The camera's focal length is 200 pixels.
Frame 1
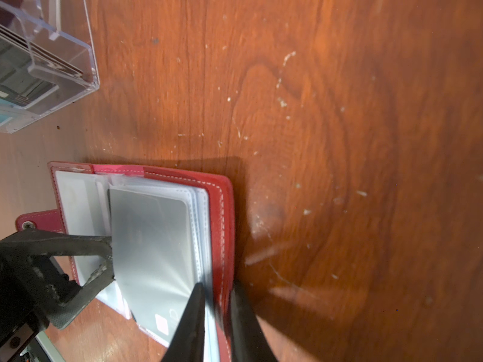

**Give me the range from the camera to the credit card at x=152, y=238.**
9.8 centimeters

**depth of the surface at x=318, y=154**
7.1 centimeters

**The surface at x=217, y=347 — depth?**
9.9 centimeters

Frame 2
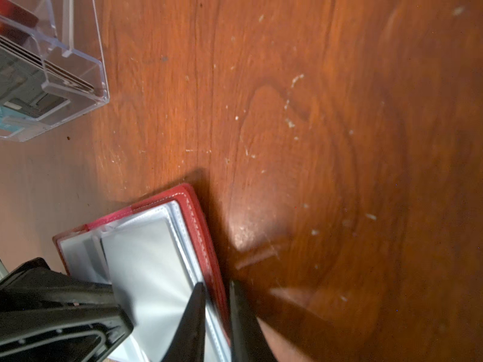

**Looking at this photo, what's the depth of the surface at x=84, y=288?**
11.4 centimeters

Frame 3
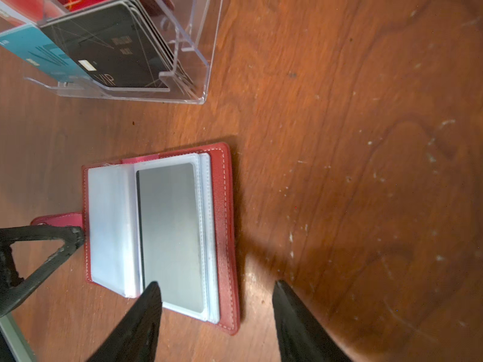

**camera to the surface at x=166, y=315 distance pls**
14.6 centimeters

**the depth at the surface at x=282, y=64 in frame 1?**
7.0 centimeters

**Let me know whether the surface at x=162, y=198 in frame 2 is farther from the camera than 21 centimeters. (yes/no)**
No

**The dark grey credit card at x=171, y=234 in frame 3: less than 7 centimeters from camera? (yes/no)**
No

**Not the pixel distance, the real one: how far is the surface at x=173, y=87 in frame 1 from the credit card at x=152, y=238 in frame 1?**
7.0 centimeters

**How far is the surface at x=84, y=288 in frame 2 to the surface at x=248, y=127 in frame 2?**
13.1 centimeters

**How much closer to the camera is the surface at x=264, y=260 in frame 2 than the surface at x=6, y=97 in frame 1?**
4.0 centimeters

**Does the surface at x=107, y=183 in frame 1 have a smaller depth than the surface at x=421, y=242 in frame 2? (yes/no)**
No

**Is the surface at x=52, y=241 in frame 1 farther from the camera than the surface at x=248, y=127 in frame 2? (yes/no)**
Yes

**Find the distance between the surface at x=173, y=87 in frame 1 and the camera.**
9.1 centimeters

